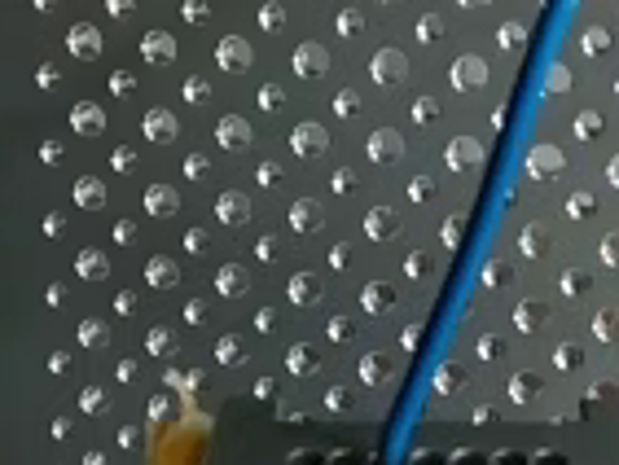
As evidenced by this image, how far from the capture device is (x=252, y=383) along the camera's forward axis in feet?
1.17

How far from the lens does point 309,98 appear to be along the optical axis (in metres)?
0.33

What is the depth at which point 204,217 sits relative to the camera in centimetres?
34.8

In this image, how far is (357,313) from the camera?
1.128 feet

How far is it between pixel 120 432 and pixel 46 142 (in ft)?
0.27

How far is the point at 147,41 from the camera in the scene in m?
0.34

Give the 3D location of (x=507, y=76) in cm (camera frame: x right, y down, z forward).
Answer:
(4.8, -3.8, 31.7)

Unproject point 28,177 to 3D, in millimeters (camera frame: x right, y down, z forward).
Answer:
(-74, -14, 360)

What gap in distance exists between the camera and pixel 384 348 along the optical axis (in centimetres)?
34.4

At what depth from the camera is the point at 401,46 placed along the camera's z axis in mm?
322

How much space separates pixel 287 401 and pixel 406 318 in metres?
0.04

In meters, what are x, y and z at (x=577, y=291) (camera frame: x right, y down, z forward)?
(0.067, 0.015, 0.327)

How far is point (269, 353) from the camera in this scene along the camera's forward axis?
0.35 metres

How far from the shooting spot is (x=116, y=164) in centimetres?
35.2
